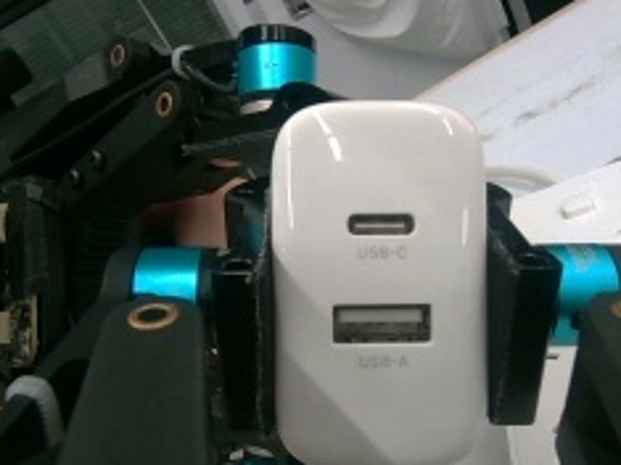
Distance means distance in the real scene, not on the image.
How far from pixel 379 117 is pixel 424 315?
0.101 ft

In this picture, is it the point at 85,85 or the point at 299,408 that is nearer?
the point at 299,408

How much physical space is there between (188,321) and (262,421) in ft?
0.084

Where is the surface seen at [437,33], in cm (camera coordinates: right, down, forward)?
(37.0, -57.8, 168.7)

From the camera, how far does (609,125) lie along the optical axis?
353 millimetres

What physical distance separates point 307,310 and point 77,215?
0.284 ft

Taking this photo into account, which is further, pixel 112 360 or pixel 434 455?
pixel 434 455

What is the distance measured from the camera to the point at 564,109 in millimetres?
405

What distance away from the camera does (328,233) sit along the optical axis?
0.283ft

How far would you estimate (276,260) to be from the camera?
8.7cm

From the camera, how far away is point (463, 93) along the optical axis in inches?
21.42

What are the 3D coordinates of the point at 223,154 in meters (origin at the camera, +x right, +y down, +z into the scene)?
(-0.018, -0.016, 0.121)

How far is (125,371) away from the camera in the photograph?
0.210 ft

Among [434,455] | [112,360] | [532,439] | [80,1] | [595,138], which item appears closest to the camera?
[112,360]

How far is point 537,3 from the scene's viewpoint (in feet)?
5.656

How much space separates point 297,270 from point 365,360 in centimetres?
1.7

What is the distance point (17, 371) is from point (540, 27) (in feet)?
1.999

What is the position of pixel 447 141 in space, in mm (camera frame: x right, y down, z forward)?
(21, -14, 87)

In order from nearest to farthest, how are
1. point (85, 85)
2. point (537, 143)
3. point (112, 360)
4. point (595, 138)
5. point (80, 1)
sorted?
point (112, 360)
point (85, 85)
point (595, 138)
point (537, 143)
point (80, 1)

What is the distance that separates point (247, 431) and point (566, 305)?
54mm

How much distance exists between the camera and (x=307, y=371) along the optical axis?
0.287ft

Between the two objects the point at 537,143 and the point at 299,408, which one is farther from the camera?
the point at 537,143

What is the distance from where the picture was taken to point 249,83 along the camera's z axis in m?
0.110
